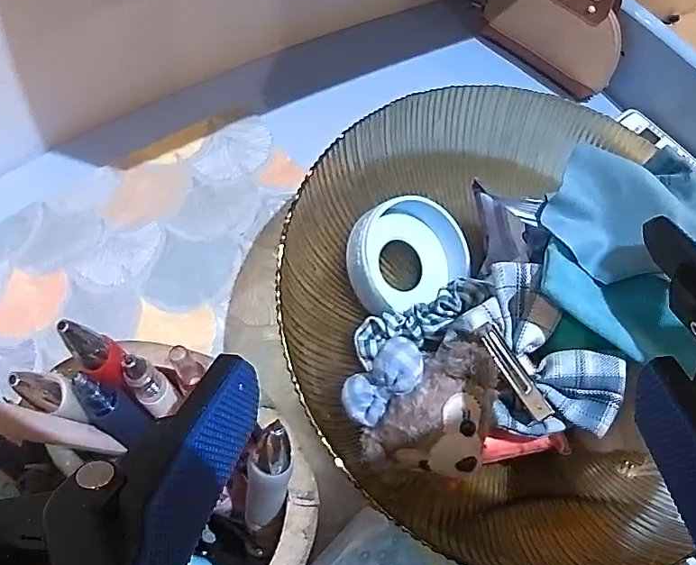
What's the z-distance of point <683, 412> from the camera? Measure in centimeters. 8.3
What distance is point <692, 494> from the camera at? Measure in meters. 0.075
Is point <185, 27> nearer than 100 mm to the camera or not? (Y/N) N
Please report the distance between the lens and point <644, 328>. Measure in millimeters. 214
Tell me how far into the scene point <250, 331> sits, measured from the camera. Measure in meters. 0.282
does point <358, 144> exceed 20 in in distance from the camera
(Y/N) N
